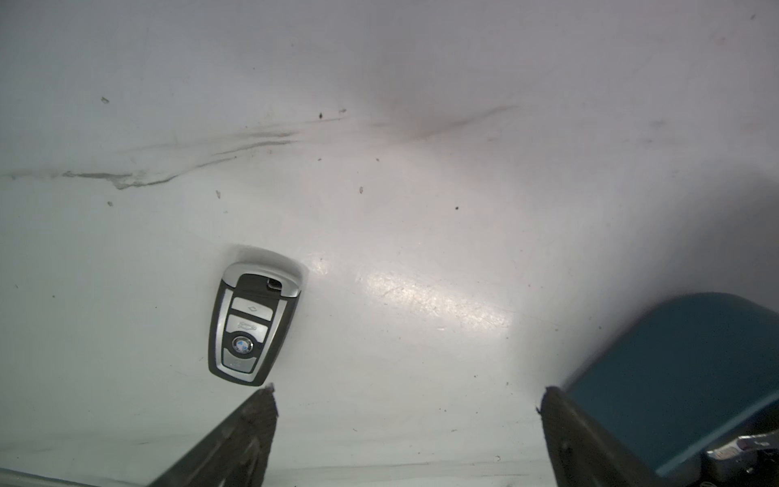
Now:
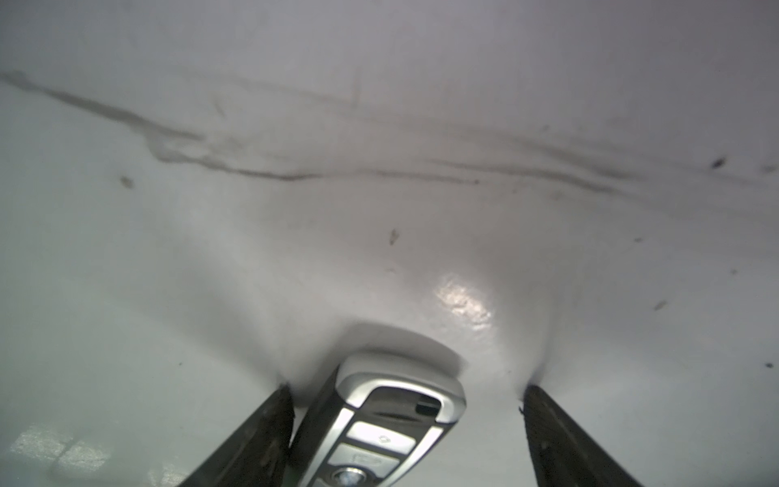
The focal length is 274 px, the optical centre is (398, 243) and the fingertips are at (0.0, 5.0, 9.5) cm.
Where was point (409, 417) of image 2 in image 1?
[264, 292]
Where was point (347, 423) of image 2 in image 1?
[231, 300]
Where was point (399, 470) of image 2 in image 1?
[269, 334]
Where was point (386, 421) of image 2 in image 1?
[252, 295]
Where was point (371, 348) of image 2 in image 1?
[241, 261]
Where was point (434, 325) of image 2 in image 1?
[264, 238]
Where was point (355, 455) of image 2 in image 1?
[240, 324]
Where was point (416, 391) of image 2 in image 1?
[265, 276]
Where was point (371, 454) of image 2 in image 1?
[249, 322]
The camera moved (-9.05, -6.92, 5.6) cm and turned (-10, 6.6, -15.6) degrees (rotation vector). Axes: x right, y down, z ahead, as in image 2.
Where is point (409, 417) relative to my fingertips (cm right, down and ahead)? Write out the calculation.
Same point in image 1: (264, 292)
Lens distortion: small
With the camera's turn undone = (264, 292) rotated by (10, -6.6, 15.6) degrees = (221, 201)
Disparity in y = 201 − 417 = -216 px
Pixels from centre = 201 − 243 = -42 px
Depth = (focal length × move down − pixels from centre × move ahead) ÷ disparity = (274 × (-6.92) − (-42) × 5.6) ÷ (-216) = (-1896.08 − (-235.2)) ÷ (-216) = -1660.88 ÷ (-216) = 7.7 cm
Right of the camera ≈ 0.3 cm
Down from the camera ≈ 4.6 cm
From the fingertips = (right, down, depth) − fingertips = (0.3, 4.6, 7.7) − (0.0, 5.0, 9.5) = (0.3, -0.4, -1.8) cm
Between the fingers? maybe
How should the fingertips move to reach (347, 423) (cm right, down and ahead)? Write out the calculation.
Same point in image 1: (231, 300)
Lens distortion: small
With the camera's turn undone = (231, 300) rotated by (10, -6.6, 15.6) degrees = (182, 200)
Disparity in y = 200 − 423 = -223 px
Pixels from centre = 200 − 243 = -43 px
Depth = (focal length × move down − pixels from centre × move ahead) ÷ disparity = (274 × (-6.92) − (-43) × 5.6) ÷ (-223) = (-1896.08 − (-240.8)) ÷ (-223) = -1655.28 ÷ (-223) = 7.4 cm
Right of the camera ≈ -1.4 cm
Down from the camera ≈ 4.6 cm
From the fingertips = (right, down, depth) − fingertips = (-1.4, 4.6, 7.4) − (0.0, 5.0, 9.5) = (-1.4, -0.4, -2.1) cm
Between the fingers? maybe
